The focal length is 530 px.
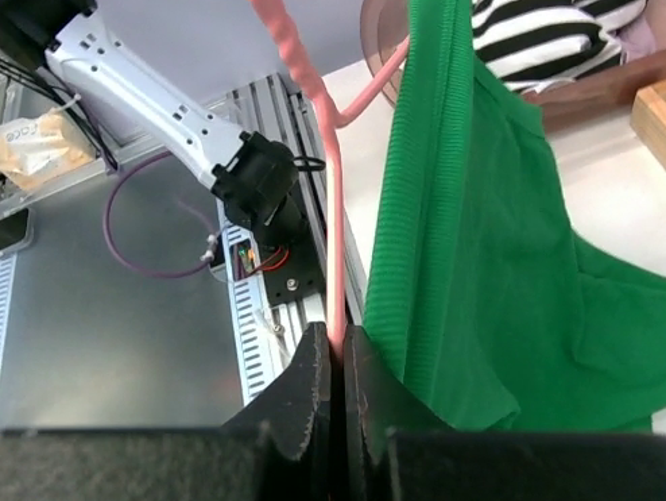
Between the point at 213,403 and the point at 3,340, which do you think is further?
the point at 3,340

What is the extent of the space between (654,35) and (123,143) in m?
0.769

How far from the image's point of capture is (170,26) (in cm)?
74.8

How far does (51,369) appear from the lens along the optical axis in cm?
67.3

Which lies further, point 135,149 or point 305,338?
point 135,149

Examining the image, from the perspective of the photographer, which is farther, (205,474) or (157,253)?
(157,253)

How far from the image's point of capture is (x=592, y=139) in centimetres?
60.5

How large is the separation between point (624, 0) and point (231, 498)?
0.729 m

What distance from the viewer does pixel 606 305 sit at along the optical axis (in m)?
0.471

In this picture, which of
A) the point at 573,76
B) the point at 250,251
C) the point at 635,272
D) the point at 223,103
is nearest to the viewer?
the point at 635,272

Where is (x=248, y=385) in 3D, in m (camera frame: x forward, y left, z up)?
(0.574, 0.092, -0.147)

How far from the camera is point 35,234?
825 mm

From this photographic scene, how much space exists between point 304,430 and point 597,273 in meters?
0.487

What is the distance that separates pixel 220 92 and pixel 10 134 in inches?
13.43

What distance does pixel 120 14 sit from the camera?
2.358 ft

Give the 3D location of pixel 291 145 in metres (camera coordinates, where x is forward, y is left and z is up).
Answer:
(0.749, 0.058, 0.147)

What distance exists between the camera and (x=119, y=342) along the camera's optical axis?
2.172 ft

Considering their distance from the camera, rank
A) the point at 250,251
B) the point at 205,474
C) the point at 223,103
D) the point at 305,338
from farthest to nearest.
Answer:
the point at 223,103
the point at 250,251
the point at 305,338
the point at 205,474

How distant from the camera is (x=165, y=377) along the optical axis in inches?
24.20

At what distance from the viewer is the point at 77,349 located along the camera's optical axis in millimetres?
678

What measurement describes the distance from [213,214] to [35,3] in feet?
1.062

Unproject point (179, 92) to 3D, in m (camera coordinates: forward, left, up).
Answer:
(0.531, 0.152, 0.157)

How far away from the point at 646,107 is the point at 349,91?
0.390m
